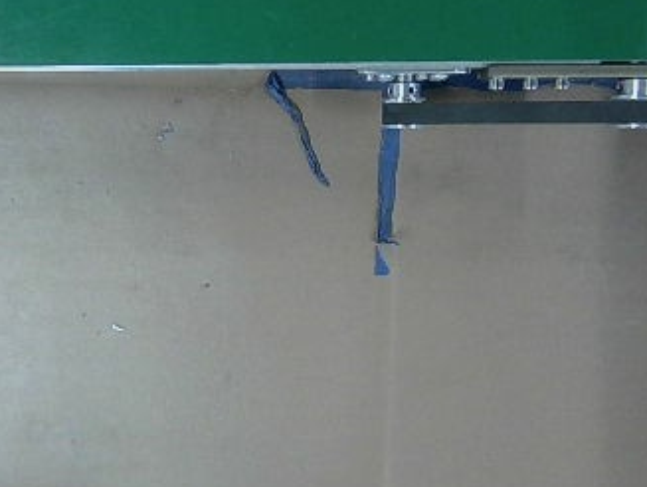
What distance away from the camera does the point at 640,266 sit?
490 millimetres

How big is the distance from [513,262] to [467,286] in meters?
0.026

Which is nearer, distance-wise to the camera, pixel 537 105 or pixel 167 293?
pixel 537 105

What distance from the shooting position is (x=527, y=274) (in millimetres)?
489

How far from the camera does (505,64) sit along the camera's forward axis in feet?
1.321

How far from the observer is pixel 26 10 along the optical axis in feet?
1.295

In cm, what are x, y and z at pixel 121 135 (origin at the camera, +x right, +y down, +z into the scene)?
(-10.6, -5.6, 47.4)

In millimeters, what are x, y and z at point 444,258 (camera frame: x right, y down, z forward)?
(62, 8, 487)

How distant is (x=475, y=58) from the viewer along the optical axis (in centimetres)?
40.2

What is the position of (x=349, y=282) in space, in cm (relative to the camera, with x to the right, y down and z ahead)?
(1.3, 2.0, 48.7)

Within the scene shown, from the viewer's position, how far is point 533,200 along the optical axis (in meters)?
0.484

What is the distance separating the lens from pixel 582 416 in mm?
499

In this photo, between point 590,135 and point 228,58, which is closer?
point 228,58

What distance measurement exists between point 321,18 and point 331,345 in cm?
17.7

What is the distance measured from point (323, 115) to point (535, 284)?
0.140 m

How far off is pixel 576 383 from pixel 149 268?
232 millimetres

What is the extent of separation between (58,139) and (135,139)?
0.134 feet

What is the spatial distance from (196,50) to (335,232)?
131mm

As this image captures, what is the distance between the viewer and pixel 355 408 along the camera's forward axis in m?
0.495

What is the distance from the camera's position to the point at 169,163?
0.476 meters

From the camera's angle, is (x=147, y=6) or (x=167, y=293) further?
(x=167, y=293)
